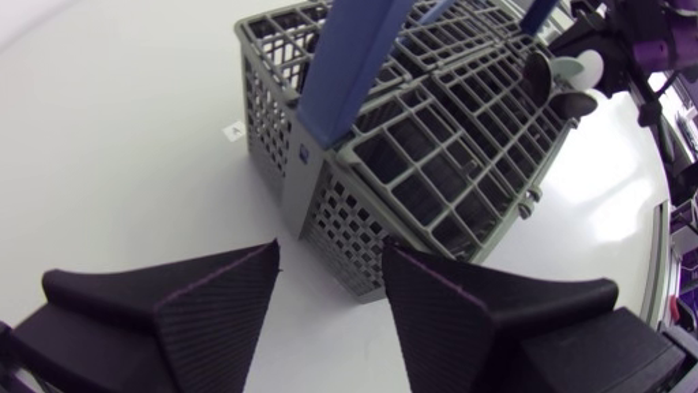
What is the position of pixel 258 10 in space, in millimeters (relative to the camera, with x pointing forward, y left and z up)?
(306, 107, 219)

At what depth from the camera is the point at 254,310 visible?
0.291 ft

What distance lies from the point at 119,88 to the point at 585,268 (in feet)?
1.719

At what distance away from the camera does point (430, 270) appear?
0.073 m

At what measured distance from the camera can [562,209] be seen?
29.4 cm

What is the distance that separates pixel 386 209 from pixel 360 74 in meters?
0.049

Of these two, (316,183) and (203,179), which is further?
(203,179)

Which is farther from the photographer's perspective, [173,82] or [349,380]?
[173,82]

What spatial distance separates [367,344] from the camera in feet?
0.634

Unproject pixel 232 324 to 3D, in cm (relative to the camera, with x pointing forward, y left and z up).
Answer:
(7.2, 3.0, -3.4)

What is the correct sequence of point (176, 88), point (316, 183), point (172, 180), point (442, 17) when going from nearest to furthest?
1. point (316, 183)
2. point (442, 17)
3. point (172, 180)
4. point (176, 88)

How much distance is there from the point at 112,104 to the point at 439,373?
306 millimetres

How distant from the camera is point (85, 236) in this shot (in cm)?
16.6

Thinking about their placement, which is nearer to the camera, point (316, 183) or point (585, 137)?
point (316, 183)

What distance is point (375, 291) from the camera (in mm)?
169

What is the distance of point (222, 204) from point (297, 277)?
0.075m

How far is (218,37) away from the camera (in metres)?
0.273

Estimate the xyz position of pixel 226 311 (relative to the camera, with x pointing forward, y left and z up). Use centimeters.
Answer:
(6.9, 3.0, -2.9)

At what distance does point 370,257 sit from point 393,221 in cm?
4.1

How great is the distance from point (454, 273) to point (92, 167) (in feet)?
0.866

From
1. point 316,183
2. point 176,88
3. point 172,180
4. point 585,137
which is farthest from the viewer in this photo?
point 585,137

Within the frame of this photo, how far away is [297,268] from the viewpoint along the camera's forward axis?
0.671ft

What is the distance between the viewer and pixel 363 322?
199mm
